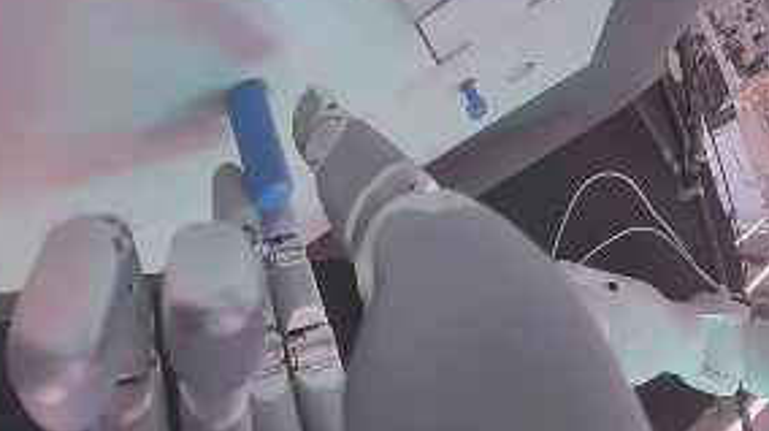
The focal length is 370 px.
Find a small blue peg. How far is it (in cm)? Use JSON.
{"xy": [255, 145], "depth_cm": 12.7}
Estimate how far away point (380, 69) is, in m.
0.183
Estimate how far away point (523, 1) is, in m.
0.144
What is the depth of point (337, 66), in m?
0.166
